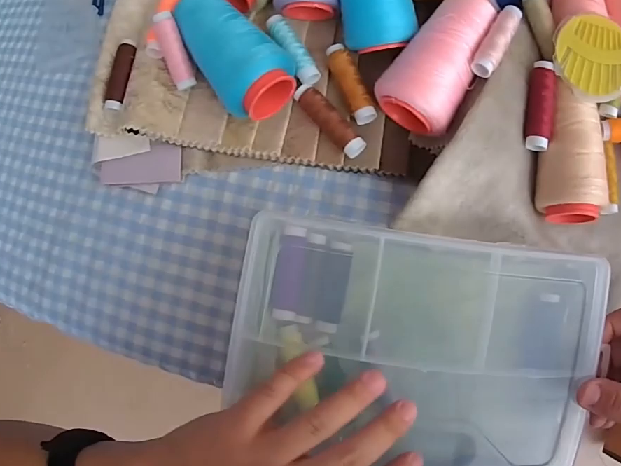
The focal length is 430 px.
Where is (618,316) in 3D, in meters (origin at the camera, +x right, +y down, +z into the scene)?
(0.203, 0.067, 0.234)

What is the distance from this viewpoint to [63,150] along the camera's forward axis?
1.127 feet

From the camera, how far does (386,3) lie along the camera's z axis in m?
0.262

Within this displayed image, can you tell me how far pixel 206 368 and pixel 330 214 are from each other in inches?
5.90

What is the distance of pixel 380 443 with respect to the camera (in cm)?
21.0

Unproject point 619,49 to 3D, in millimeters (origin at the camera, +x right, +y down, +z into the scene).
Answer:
(214, -118, 222)

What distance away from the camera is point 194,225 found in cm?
32.0

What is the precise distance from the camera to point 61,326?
32.7 cm

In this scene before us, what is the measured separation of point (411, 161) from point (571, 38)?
14.7cm

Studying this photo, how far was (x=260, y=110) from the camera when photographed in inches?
11.13

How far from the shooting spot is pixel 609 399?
0.668 feet

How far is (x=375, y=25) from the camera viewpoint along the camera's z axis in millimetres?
271

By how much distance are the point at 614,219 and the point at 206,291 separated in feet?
1.007

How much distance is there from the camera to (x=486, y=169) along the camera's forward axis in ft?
0.835

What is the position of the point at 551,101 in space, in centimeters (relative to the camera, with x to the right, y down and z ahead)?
(16.1, -8.3, 24.7)

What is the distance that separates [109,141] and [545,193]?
0.326 m
